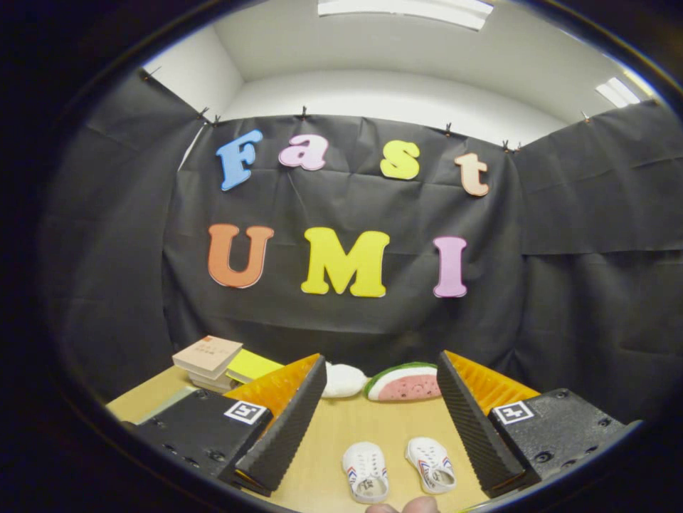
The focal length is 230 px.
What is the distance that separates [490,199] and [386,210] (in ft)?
1.758

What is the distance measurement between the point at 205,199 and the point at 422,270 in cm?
108.0

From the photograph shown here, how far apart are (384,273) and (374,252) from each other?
4.20 inches

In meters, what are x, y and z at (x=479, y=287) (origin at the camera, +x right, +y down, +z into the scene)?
(0.615, 0.160, 0.887)

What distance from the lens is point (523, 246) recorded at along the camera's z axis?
87.3cm

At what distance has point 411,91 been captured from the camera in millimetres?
993

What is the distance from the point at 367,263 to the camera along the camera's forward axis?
35.94 inches

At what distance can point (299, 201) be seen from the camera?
3.079 ft

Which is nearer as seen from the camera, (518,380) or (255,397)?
(255,397)

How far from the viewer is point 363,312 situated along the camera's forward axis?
2.917 feet

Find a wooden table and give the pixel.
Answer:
(336, 434)

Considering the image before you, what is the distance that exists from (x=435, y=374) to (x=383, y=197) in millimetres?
801

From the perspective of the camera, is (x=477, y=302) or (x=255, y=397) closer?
(x=255, y=397)

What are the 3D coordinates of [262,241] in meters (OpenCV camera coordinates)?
(-0.335, -0.074, 0.929)

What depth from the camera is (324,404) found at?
1.857 ft

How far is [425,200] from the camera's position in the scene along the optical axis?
936 millimetres

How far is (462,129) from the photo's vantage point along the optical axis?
0.960 m
